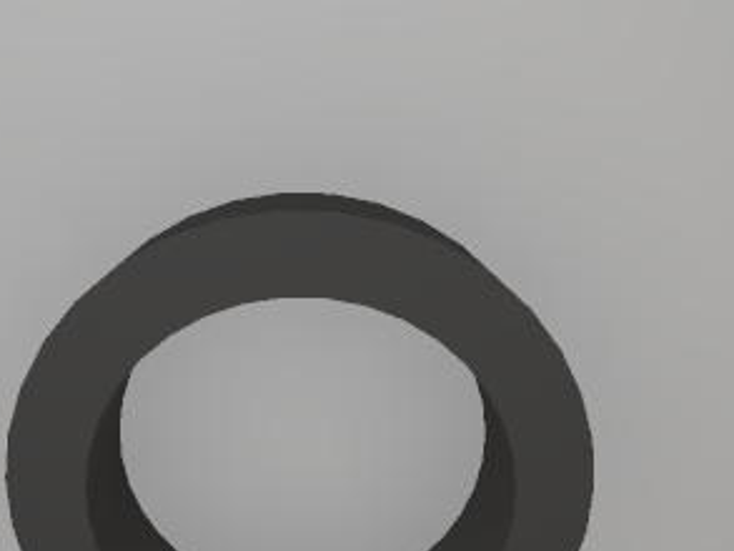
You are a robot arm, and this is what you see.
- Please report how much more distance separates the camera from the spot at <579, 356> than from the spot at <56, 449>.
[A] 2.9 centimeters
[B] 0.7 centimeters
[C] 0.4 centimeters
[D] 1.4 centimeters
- [A] 2.9 centimeters
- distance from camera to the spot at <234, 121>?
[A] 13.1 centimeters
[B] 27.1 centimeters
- [A] 13.1 centimeters
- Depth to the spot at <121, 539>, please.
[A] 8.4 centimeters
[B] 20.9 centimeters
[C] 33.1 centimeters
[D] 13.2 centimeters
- [D] 13.2 centimeters
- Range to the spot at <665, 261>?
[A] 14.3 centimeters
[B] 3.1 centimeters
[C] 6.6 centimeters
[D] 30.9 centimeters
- [A] 14.3 centimeters
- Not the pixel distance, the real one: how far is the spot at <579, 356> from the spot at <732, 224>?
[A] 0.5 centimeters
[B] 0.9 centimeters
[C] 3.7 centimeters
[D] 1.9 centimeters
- [C] 3.7 centimeters
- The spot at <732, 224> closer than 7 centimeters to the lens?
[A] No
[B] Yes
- [A] No
